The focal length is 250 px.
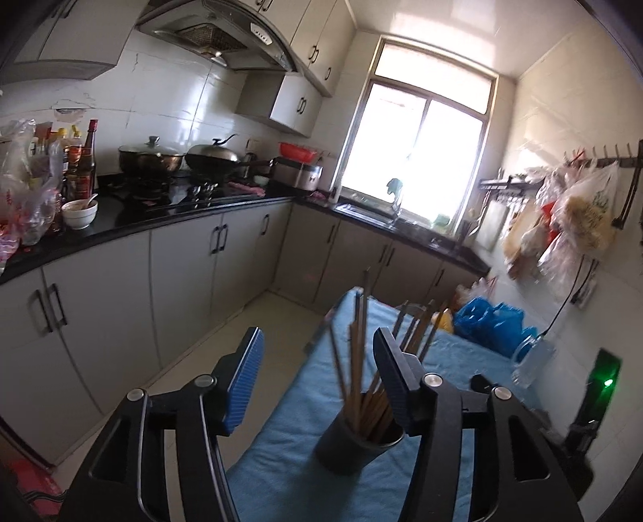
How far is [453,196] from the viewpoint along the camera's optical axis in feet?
6.109

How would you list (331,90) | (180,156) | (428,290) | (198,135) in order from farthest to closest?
(331,90) > (428,290) > (198,135) > (180,156)

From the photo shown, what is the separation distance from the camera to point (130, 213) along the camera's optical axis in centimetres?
61.4

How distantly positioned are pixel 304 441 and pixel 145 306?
758 millimetres

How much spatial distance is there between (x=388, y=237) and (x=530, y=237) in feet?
2.943

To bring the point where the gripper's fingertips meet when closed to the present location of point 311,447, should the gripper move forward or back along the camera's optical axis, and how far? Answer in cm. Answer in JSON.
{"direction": "forward", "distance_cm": 13.7}

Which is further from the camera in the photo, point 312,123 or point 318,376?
point 312,123

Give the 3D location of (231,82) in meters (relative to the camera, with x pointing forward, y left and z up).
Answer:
(1.184, 0.568, 1.203)

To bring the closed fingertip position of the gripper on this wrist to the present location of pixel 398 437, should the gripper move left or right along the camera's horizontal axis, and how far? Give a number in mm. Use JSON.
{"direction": "right", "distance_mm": 90}

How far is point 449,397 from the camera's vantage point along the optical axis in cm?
6.5

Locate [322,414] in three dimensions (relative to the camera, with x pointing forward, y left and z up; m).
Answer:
(0.323, -0.005, -0.219)

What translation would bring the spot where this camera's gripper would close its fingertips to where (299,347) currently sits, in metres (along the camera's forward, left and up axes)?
(1.307, 0.120, -0.443)

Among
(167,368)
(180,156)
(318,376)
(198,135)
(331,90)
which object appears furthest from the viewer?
(331,90)

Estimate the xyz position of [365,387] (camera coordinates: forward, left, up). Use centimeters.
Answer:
(40.0, -8.2, -21.3)

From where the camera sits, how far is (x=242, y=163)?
43.82 inches

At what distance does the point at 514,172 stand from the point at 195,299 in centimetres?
218.4

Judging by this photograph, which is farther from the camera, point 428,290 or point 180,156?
point 428,290

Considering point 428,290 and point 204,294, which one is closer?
point 204,294

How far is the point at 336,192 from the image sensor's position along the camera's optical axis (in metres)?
1.856

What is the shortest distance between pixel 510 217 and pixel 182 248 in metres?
1.805

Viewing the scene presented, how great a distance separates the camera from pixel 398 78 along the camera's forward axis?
66.68 inches

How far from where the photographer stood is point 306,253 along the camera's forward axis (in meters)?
1.761

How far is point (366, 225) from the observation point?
156.2cm

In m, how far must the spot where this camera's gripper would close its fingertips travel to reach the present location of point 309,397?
0.274

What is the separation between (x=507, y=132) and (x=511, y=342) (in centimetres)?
186.6

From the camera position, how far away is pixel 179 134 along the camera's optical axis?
1067 millimetres

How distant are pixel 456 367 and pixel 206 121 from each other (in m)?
1.697
